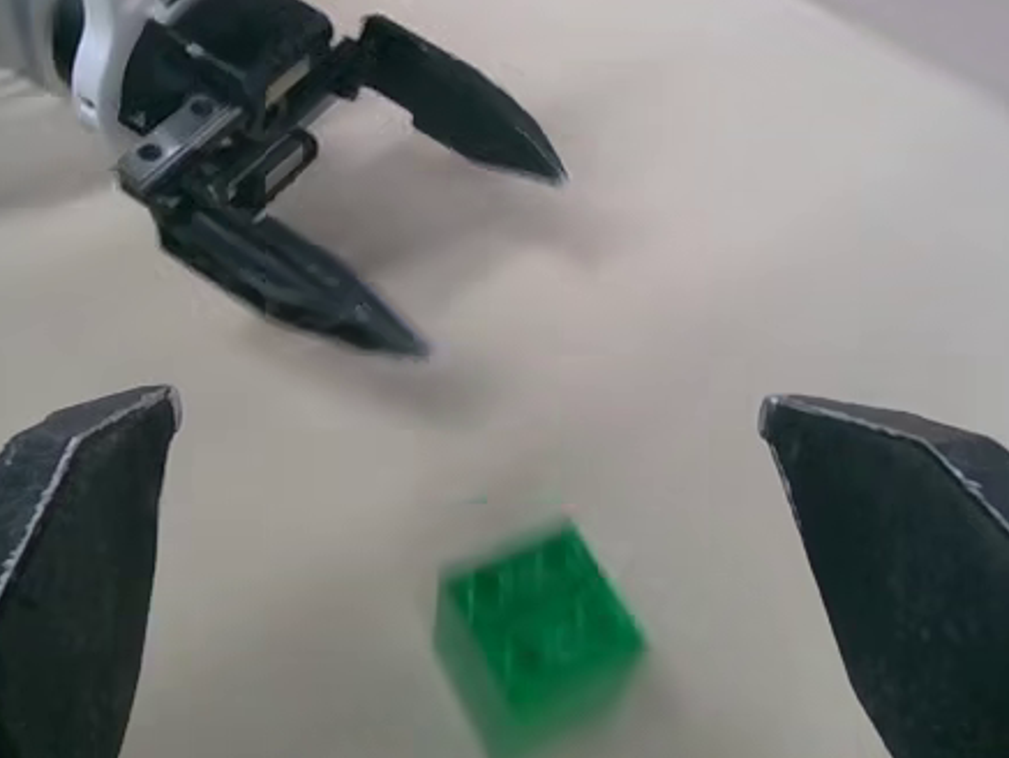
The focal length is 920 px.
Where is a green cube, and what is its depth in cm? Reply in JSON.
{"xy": [539, 643], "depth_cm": 18.6}
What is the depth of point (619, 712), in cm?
19.1
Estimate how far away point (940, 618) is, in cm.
7.3
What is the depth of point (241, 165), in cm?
24.8
